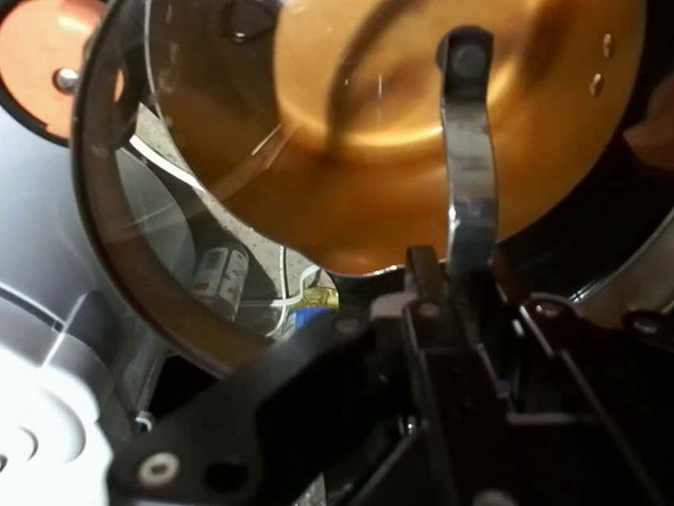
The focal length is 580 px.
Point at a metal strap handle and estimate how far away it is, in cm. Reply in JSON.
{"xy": [470, 171], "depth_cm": 15.4}
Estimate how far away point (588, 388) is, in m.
0.094
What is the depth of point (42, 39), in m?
0.232
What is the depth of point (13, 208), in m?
0.375
